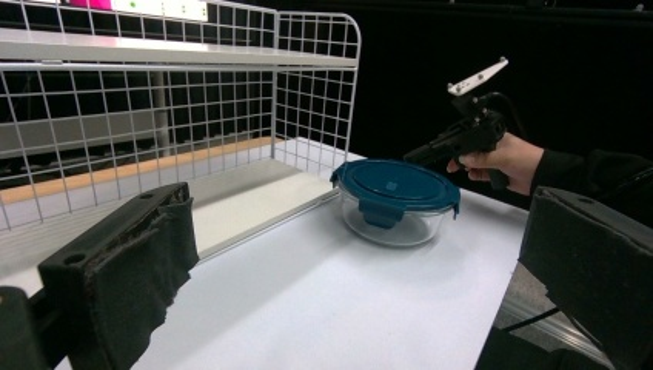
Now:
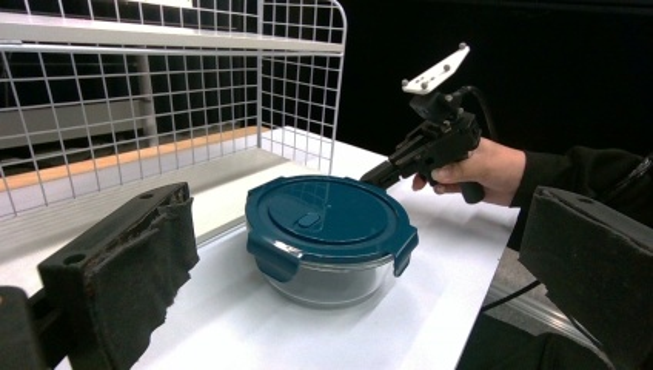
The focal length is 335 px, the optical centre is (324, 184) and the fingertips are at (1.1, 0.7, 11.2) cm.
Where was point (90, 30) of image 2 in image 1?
[117, 48]
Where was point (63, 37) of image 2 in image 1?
[93, 56]
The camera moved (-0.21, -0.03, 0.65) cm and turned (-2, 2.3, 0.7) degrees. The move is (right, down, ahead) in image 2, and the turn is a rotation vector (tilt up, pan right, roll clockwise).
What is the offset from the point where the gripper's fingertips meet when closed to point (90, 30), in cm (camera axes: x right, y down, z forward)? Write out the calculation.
In image 1: (117, 48)
Lens distortion: small
With the camera's turn undone = (117, 48) rotated by (2, -2.3, -0.7) degrees = (93, 33)
Parallax in x = 93 - 90 = 3 px, too small to triangulate
Depth ~ 20.5 cm
Right of the camera ~ -14.6 cm
Down from the camera ~ -9.6 cm
Offset = (right, down, depth) - fingertips = (-14.6, -9.6, 20.5) - (1.1, 0.7, 11.2) = (-15.7, -10.3, 9.3) cm
If I closed now, would that point be between the fingertips? no
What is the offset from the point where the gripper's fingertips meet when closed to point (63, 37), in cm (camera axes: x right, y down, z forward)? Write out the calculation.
In image 1: (93, 56)
Lens distortion: small
With the camera's turn undone = (93, 56) rotated by (2, -2.3, -0.7) degrees = (67, 41)
Parallax in x = 67 - 63 = 4 px, too small to triangulate
Depth ~ 19.6 cm
Right of the camera ~ -15.5 cm
Down from the camera ~ -8.7 cm
Offset = (right, down, depth) - fingertips = (-15.5, -8.7, 19.6) - (1.1, 0.7, 11.2) = (-16.6, -9.4, 8.4) cm
If I closed now, would that point be between the fingertips? no
